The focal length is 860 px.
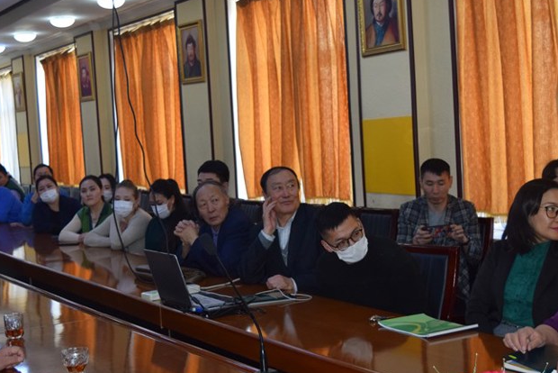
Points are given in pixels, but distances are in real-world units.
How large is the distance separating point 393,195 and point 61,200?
2714 mm

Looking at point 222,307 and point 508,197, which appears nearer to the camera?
point 222,307

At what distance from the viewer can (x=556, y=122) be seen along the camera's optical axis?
4.85 m

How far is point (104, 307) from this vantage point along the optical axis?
14.8ft

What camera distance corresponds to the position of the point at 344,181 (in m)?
6.43

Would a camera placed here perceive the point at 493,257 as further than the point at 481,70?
No

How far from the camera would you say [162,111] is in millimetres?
8831

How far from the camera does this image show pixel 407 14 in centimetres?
552

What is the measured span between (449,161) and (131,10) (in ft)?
15.6

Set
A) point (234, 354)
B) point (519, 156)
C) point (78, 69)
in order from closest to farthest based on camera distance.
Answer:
point (234, 354) → point (519, 156) → point (78, 69)

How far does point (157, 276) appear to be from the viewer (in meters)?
3.56

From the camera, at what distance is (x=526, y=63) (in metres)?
5.05

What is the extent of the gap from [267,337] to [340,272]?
0.64 metres

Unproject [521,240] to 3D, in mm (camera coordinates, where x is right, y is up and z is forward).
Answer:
(865, -191, 3093)

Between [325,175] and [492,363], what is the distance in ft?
13.7

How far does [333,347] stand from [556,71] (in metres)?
2.77

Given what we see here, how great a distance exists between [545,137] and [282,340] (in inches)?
104

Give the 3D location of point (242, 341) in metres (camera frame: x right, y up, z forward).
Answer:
(-0.13, -0.54, 3.00)

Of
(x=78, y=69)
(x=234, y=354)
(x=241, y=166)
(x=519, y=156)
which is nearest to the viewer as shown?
(x=234, y=354)

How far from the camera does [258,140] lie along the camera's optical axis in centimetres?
739

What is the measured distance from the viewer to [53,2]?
756 centimetres

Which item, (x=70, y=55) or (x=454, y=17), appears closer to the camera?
(x=454, y=17)

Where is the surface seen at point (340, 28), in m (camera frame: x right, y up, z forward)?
(0.45, 1.15, 6.32)
